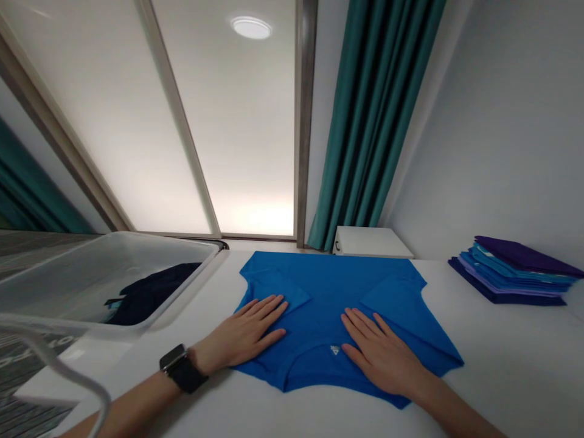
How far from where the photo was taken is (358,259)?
0.591 metres

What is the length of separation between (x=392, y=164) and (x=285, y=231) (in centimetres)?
127.2

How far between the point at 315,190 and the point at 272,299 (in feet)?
3.566

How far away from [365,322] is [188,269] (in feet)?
1.819

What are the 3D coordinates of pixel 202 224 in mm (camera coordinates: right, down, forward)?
(-873, 74, 2046)

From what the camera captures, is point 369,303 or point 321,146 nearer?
point 369,303

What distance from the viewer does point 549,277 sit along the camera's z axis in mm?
378

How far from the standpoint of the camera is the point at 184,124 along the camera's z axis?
1403 mm

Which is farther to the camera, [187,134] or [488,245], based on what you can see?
[187,134]

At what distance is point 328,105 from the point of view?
3.350ft

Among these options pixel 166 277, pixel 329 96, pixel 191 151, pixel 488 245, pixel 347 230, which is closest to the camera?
pixel 488 245

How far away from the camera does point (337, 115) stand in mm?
1006

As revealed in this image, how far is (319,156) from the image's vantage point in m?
1.217

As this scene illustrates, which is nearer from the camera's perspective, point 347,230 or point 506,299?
point 506,299

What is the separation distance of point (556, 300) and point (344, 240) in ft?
2.930

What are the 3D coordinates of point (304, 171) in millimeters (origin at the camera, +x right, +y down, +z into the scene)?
(97, -445, 1365)

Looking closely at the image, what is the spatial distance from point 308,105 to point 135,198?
1836 mm

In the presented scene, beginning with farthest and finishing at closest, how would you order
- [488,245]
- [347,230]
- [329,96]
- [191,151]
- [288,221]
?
[288,221] > [191,151] > [347,230] > [329,96] > [488,245]

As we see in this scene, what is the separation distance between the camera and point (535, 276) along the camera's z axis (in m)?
0.377

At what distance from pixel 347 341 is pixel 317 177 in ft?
3.868

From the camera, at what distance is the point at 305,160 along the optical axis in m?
1.314

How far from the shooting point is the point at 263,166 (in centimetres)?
150.5

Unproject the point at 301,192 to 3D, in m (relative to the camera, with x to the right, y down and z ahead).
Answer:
(0.088, -0.268, 1.484)
